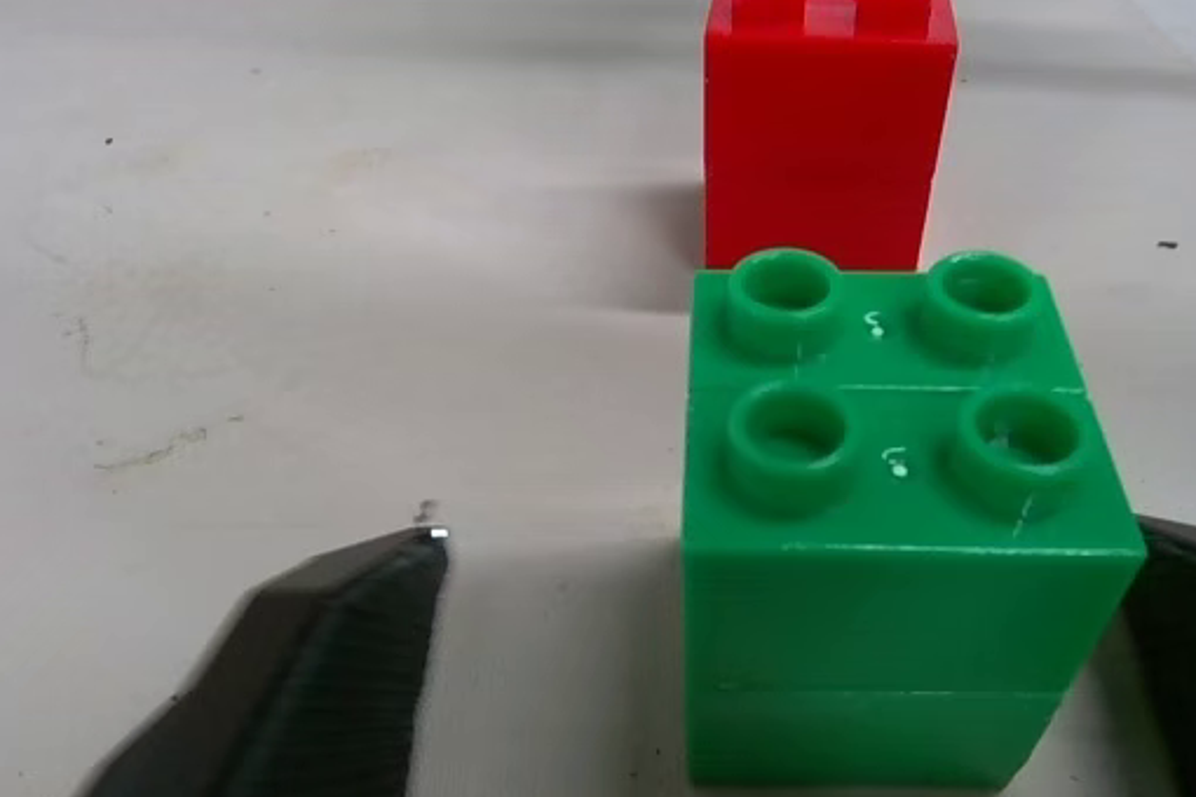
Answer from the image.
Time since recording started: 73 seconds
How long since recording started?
It has been 73 seconds since recording started.

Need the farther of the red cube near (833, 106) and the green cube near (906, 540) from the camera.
the red cube

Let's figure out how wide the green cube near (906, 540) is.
approx. 1.3 inches

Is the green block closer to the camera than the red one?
Yes, the green block is closer to the camera.

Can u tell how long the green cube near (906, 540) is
approx. 1.9 inches

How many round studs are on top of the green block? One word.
Four

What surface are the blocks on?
A pale, slightly marked flat surface

